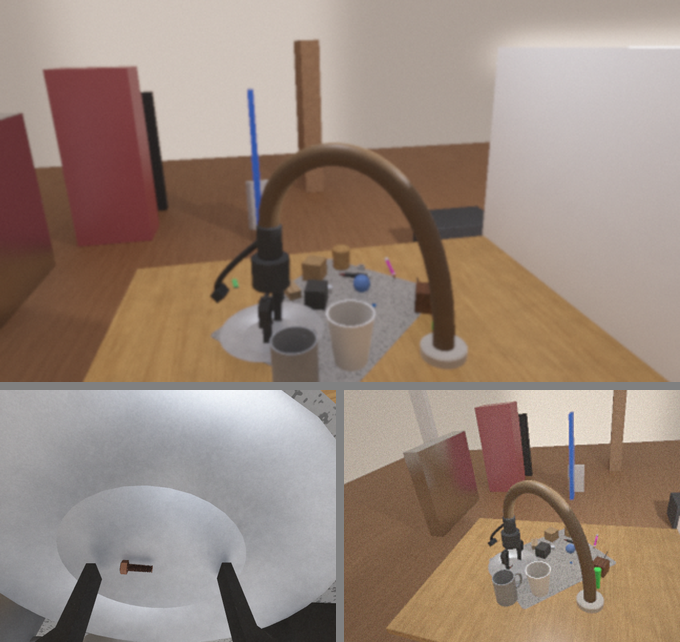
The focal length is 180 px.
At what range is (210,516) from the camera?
0.092m

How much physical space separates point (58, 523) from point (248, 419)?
102 mm

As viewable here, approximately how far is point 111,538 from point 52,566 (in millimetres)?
52

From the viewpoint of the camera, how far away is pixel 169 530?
9.9cm

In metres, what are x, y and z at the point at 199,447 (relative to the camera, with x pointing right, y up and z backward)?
(0.011, 0.024, -0.063)

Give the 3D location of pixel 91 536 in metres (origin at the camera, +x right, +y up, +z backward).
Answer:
(-0.045, -0.012, -0.105)

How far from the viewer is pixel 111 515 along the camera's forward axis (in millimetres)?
94

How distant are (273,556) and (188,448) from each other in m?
0.080

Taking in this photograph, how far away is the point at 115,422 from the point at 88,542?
75 mm

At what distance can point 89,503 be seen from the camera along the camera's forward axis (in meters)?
0.090

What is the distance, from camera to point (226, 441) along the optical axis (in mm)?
60

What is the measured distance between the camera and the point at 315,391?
0.202ft

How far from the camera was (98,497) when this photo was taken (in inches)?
3.43

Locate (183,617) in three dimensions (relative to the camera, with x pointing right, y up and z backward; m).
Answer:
(0.014, -0.090, -0.158)

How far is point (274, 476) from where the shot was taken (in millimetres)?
68

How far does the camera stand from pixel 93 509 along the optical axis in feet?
0.302
